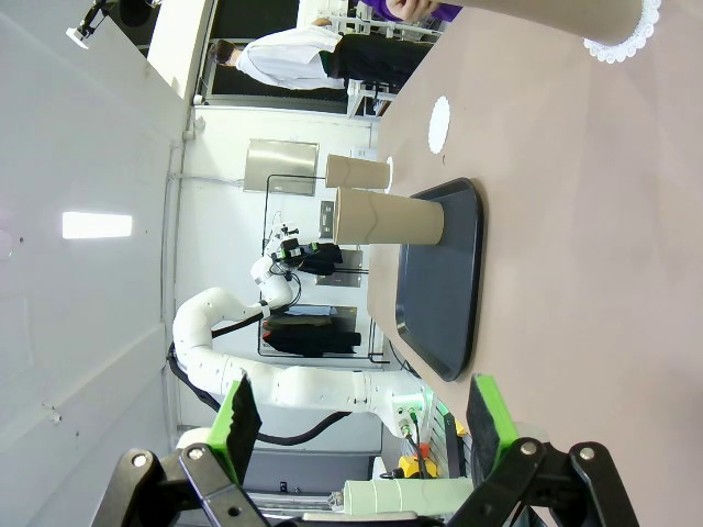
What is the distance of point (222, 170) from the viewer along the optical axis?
4179 millimetres

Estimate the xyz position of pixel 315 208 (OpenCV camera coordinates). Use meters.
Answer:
(-0.457, -0.727, 4.333)

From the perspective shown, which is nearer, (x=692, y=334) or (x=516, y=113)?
(x=692, y=334)

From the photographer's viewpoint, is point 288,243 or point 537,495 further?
point 288,243

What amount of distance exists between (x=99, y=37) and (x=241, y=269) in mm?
2803

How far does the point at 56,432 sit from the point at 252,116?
3697mm

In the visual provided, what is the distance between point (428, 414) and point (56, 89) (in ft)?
8.75

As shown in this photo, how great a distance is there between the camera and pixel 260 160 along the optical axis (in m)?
4.23

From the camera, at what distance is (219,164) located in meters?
4.17

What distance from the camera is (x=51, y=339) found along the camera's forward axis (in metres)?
2.00

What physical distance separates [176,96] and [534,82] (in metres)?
4.29

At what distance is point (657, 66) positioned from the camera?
0.585 ft

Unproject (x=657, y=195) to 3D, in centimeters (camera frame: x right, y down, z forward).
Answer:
(18.6, -4.9, 19.5)

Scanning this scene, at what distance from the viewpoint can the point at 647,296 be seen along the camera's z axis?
204mm

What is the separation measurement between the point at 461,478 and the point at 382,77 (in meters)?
2.28

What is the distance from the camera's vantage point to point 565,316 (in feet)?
0.95

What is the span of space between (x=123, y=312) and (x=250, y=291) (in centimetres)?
152.6

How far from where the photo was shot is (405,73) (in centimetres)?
224.8

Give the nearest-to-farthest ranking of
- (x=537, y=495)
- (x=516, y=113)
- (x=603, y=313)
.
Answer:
(x=537, y=495) < (x=603, y=313) < (x=516, y=113)

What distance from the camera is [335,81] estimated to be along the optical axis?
2515mm

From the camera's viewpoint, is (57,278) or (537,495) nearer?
(537,495)

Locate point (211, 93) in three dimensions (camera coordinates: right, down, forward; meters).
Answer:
(-1.701, -2.101, 4.113)

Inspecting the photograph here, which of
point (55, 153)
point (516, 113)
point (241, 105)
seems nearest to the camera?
point (516, 113)
